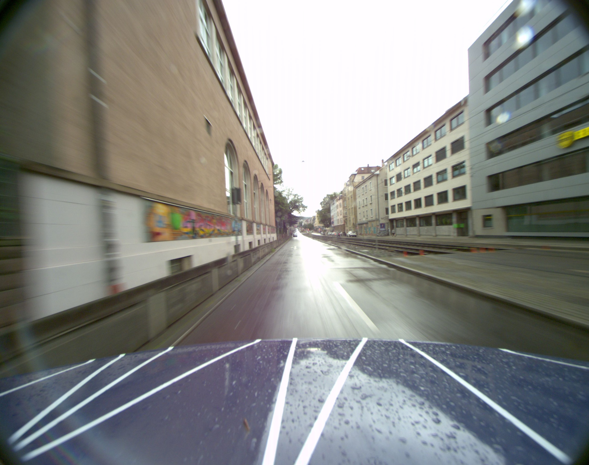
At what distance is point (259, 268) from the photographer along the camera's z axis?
31.3 feet

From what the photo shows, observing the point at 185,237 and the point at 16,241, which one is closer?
the point at 16,241

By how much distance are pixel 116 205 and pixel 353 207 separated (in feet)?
223

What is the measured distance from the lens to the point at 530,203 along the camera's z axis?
60.3 ft

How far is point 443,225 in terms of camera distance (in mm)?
29265

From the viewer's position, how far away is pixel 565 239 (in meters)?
15.4

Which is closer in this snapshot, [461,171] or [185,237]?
[185,237]

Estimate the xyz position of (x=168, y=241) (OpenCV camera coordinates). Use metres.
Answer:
(-4.06, 0.21, 6.59)

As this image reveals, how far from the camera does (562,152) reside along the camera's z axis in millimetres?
13774

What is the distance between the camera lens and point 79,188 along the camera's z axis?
3.90 metres

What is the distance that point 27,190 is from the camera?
3234 mm

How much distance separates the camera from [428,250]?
43.4 feet

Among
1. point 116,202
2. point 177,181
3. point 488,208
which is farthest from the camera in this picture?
point 488,208

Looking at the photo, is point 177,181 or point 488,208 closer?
point 177,181

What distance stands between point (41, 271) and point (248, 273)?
18.4 feet

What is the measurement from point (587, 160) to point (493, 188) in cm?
779

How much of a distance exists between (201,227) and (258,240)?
14.2m

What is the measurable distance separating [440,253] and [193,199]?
1195 cm

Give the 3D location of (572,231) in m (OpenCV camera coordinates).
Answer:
(20.74, -0.26, 15.52)

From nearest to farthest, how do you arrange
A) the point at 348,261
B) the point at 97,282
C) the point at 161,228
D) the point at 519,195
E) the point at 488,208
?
the point at 97,282
the point at 161,228
the point at 348,261
the point at 519,195
the point at 488,208

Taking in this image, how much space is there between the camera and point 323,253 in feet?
44.4

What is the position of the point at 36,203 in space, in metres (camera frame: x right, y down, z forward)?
(-4.18, -0.50, 3.33)

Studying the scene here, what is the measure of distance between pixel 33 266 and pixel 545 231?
28.5 metres
